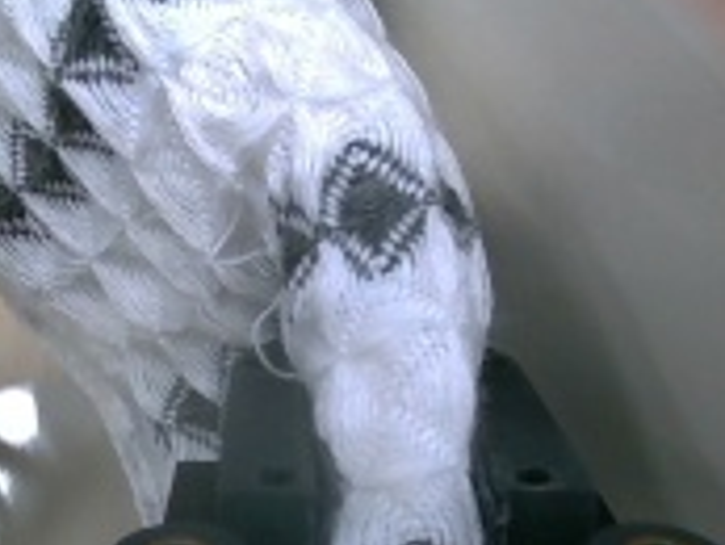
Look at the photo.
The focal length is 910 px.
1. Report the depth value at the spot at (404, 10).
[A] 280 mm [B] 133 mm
[B]
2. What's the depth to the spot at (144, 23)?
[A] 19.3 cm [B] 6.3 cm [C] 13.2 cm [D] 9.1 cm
[D]
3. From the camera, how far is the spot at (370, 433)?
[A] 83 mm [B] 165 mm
[A]
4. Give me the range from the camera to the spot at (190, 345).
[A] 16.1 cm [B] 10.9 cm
[B]
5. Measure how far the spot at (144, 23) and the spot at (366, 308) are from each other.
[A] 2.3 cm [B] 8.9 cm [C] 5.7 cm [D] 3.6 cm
[D]
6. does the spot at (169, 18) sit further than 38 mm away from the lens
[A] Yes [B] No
[A]
